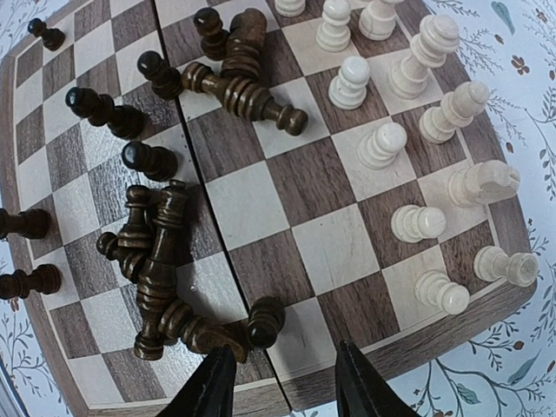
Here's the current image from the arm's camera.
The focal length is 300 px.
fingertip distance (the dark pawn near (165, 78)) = 12.2 cm.
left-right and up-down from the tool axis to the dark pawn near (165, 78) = 5.1 cm left; 8.9 cm up.
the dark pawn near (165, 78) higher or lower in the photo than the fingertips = Higher.
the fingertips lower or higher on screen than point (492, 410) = Higher.
